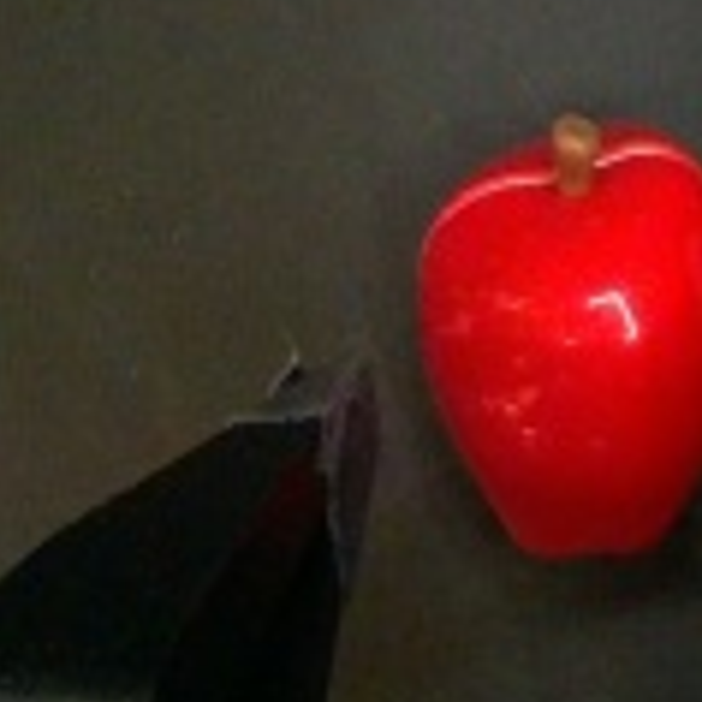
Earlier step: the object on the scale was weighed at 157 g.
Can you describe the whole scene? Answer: A glossy red toy-like apple with a short brown stem lies on a plain, dark grey-brown surface, partly cut off at the right edge. A dark, pointed gripper finger reaches in from the lower left. Nothing else stands out on the surface.
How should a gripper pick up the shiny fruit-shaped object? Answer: Grip it gently but firmly around its sides, since its smooth, rounded surface could slip.
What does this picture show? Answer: It shows a shiny red apple on a dull, dark surface with a black gripper tip close by.
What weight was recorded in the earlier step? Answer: The recorded weight was 157 g.
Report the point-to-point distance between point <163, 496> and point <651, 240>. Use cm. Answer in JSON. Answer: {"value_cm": 7.4}
